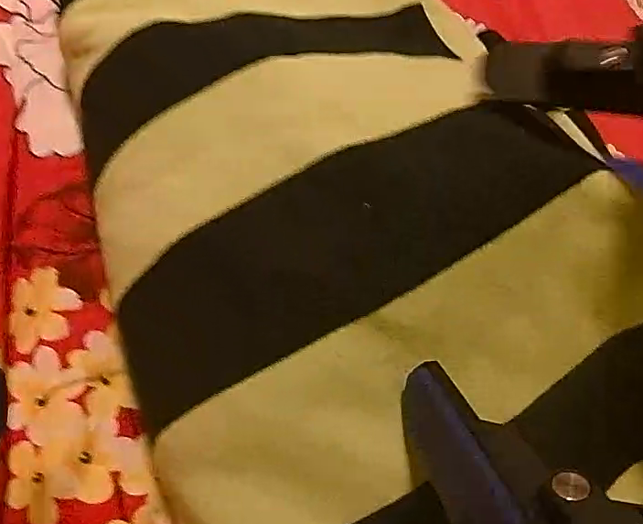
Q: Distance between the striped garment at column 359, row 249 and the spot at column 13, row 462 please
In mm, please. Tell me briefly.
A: Around 114 mm.
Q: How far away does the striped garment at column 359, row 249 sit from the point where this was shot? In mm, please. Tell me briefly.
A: The depth is 140 mm.
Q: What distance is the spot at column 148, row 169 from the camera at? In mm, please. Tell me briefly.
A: The camera is 156 mm from the spot at column 148, row 169.
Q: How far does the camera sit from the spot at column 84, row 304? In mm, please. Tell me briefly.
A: That's 169 mm.
